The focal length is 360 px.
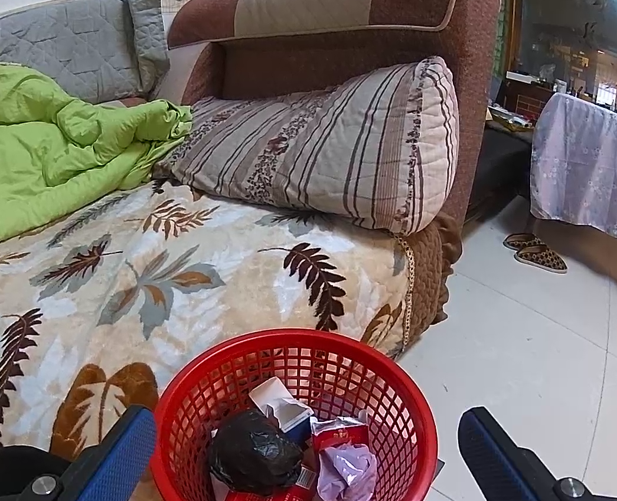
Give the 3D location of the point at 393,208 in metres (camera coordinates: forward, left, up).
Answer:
(0.463, -0.110, 0.056)

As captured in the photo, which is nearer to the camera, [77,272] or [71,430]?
[71,430]

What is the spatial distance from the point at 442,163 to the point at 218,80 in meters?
0.756

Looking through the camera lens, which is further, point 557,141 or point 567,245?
point 567,245

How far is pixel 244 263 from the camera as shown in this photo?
16.87 inches

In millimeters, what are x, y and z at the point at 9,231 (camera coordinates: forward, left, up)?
(519, 569, 62)

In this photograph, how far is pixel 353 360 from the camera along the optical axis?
306mm

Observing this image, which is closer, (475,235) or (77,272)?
(77,272)

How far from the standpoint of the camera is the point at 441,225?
22.37 inches

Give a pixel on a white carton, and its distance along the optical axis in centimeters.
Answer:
(279, 404), 32.1 centimeters

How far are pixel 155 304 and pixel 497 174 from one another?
4.913ft

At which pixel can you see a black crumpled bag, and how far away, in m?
[255, 457], 0.237 m

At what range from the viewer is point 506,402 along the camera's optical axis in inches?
29.17

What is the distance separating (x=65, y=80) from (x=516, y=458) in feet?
3.669

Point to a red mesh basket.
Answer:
(374, 386)

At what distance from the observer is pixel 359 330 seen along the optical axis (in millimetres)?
444

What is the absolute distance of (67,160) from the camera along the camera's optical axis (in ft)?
2.129

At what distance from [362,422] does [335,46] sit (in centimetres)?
70.0

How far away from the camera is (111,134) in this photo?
2.165 feet

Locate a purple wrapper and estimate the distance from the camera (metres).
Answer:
[350,472], 0.236 metres

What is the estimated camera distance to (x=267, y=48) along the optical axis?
80.6cm
